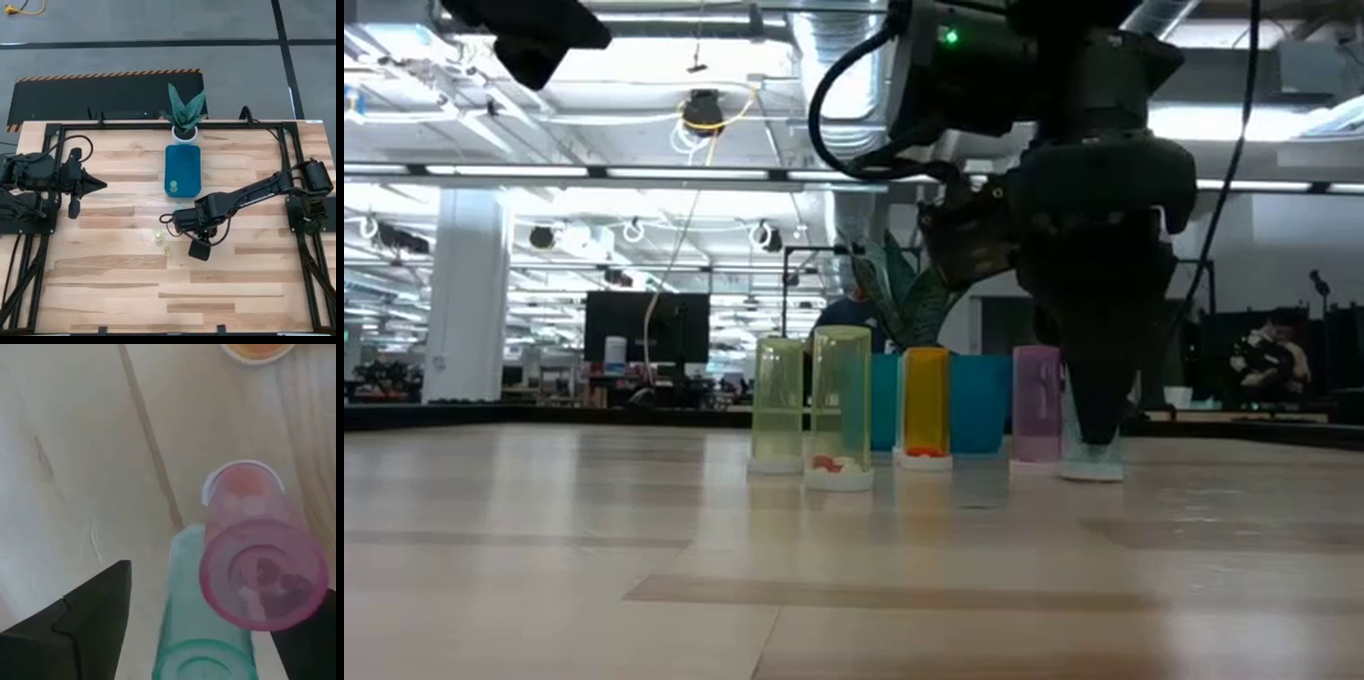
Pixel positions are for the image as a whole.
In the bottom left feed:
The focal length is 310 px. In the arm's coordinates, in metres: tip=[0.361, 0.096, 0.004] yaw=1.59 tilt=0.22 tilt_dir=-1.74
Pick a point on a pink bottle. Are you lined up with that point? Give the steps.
Pink bottle: at (260, 560)
Going straight down, the gripper lands at: (196, 570)
Offset right in the image ≈ 0.017 m
Offset up in the image ≈ 0.028 m
Image right, in the arm's axes = (cos(yaw), sin(yaw)) = (cos(1.59), sin(1.59)) = (-0.019, 1.000)
Image up, in the arm's axes = (-sin(yaw), cos(yaw)) = (-1.000, -0.019)
Move = offset right × image right + offset up × image up = 0.017 × (-0.019, 1.000) + 0.028 × (-1.000, -0.019) = (-0.028, 0.016) m
Goal = tip + move = (0.361, 0.096) + (-0.028, 0.016) = (0.333, 0.112) m
Distance to move = √((-0.028)² + 0.016²) = 0.032 m
Lined up (within 0.02 m)? 0.032 ≥ 0.02, so no
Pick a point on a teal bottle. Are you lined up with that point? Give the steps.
Teal bottle: at (203, 632)
Going straight down, the gripper lands at: (196, 570)
Offset right in the image ≈ 0.006 m
Offset up in the image ≈ 0.008 m, after correcting for the viewing angle (in raw pixels, the point is below the landing spot)
Image right, in the arm's axes = (cos(yaw), sin(yaw)) = (cos(1.59), sin(1.59)) = (-0.019, 1.000)
Image up, in the arm's axes = (-sin(yaw), cos(yaw)) = (-1.000, -0.019)
Move = offset right × image right + offset up × image up = 0.006 × (-0.019, 1.000) + 0.008 × (-1.000, -0.019) = (-0.008, 0.006) m
Goal = tip + move = (0.361, 0.096) + (-0.008, 0.006) = (0.353, 0.102) m
Distance to move = √((-0.008)² + 0.006²) = 0.010 m
Lined up (within 0.02 m)? 0.010 < 0.02, so yes
